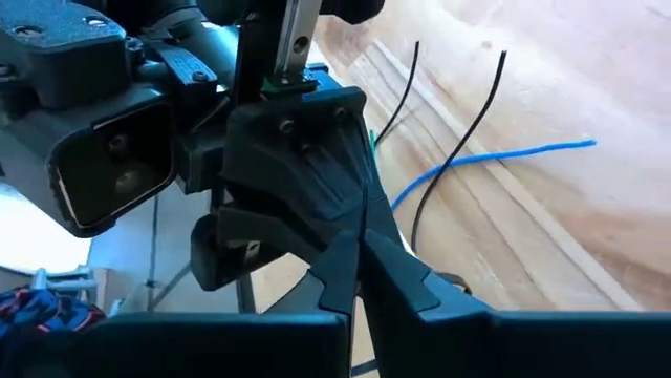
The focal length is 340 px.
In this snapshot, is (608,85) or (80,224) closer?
(80,224)

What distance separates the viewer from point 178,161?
0.421 ft

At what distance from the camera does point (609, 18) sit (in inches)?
6.41

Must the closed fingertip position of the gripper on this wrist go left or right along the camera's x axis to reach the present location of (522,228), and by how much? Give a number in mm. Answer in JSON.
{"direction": "right", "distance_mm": 76}

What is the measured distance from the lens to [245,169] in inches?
4.47

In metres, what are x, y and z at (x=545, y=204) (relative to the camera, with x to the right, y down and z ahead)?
(0.096, 0.007, 0.152)

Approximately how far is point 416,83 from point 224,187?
0.525 feet

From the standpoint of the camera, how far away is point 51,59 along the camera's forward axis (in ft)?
0.30

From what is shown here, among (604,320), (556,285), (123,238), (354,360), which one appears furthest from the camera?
(123,238)

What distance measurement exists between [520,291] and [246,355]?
145 mm

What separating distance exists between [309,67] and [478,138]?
4.25 inches

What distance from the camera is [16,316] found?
656 millimetres

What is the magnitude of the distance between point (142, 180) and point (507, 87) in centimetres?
18.6

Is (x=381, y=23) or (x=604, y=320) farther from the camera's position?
(x=381, y=23)

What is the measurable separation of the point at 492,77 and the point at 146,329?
0.21 meters

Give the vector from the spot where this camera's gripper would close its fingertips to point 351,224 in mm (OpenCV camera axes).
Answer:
(-5, -7, 3)

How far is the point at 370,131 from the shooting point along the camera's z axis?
0.806 ft

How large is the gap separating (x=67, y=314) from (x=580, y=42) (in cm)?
82.5

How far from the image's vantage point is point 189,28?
13.7 cm

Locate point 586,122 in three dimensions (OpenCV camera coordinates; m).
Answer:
(0.115, -0.031, 0.153)

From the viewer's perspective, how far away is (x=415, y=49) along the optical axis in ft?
0.81

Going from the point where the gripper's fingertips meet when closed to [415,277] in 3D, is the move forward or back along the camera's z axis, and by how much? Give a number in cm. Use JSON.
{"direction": "back", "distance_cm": 3.8}

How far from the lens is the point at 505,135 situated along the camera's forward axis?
17.7 centimetres

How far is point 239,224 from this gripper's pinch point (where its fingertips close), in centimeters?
5.2

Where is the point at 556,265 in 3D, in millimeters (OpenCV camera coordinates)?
(93, 32, 141)

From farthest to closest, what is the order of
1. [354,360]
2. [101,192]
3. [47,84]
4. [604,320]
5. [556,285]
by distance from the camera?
[354,360] > [556,285] > [101,192] > [47,84] > [604,320]

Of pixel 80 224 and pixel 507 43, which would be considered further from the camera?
pixel 507 43
